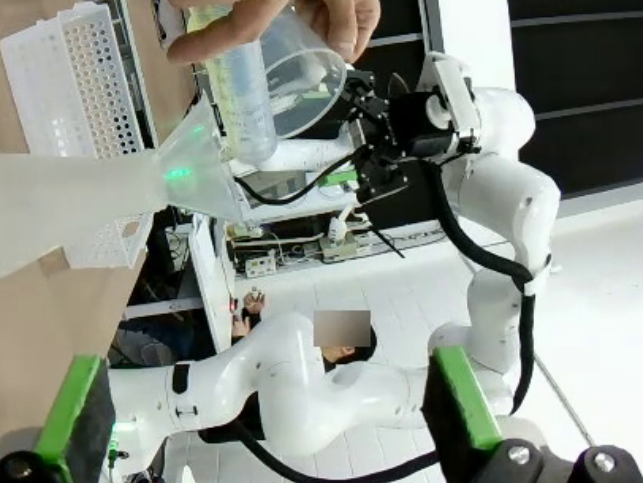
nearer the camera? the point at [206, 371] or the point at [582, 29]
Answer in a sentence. The point at [206, 371] is nearer the lens.
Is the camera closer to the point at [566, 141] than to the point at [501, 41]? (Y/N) N
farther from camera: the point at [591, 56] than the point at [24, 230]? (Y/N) Y
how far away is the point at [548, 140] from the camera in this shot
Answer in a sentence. The point at [548, 140] sits about 16.5 feet away.
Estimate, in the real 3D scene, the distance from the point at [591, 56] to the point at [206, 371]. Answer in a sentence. It's about 16.5 feet.
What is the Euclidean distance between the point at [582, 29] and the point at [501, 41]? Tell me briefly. Estimated: 3.2 feet.
